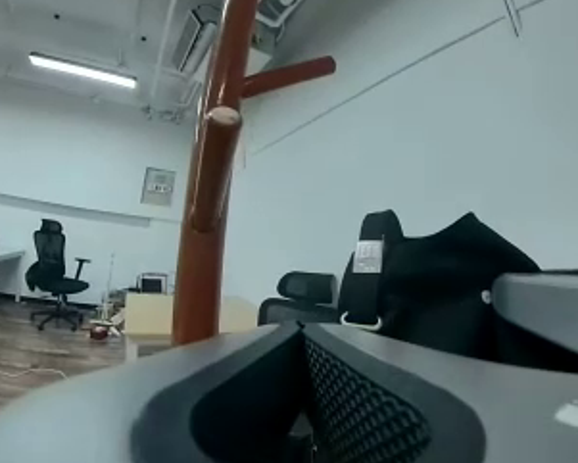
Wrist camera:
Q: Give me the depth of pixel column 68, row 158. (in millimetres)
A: 3518 millimetres
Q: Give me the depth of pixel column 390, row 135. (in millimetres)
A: 1332 millimetres
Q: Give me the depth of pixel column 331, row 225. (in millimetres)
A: 1695 millimetres
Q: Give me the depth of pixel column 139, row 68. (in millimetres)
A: 3134 millimetres
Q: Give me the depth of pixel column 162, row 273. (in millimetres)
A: 4383 millimetres
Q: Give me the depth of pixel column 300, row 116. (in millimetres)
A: 2108 millimetres
